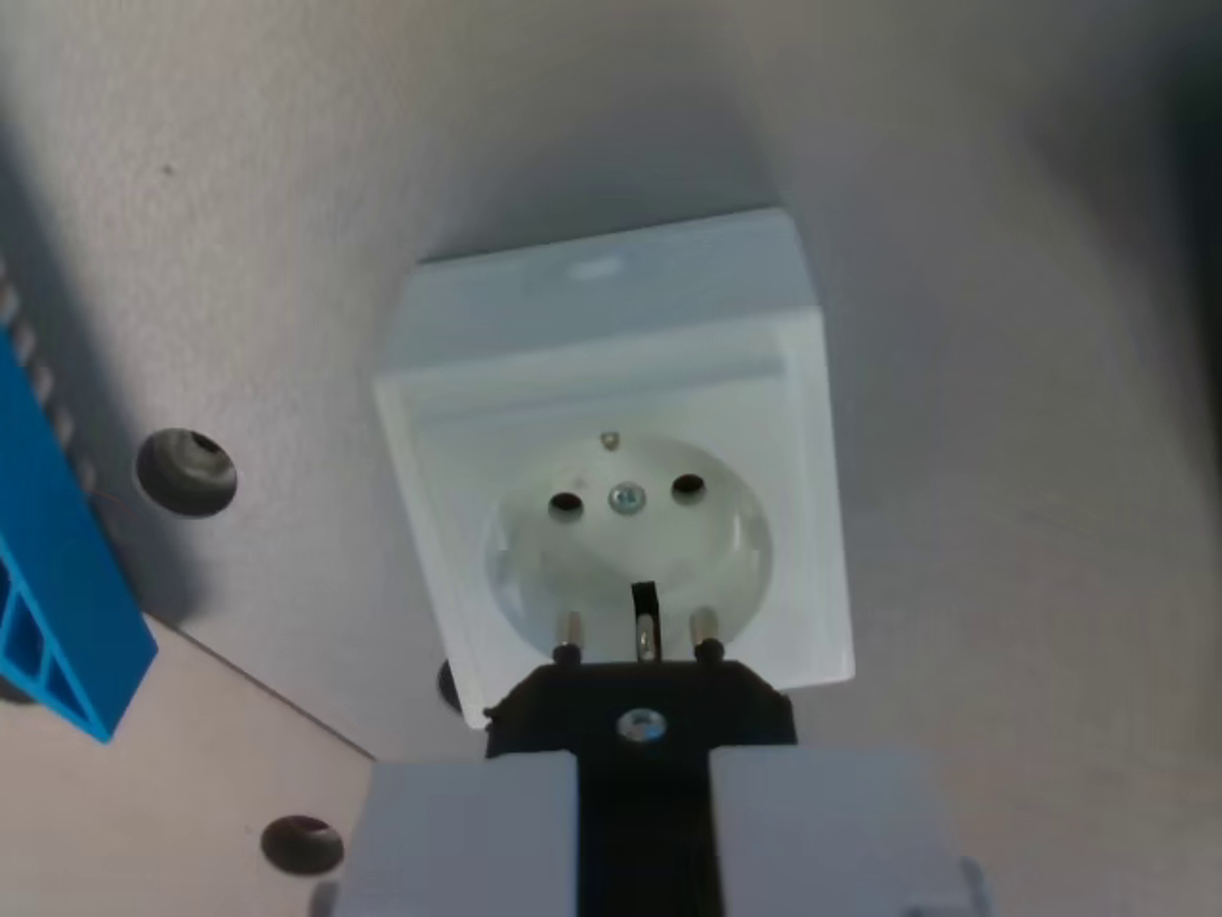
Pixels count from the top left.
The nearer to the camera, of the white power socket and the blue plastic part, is the white power socket.
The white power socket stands 52 mm high.
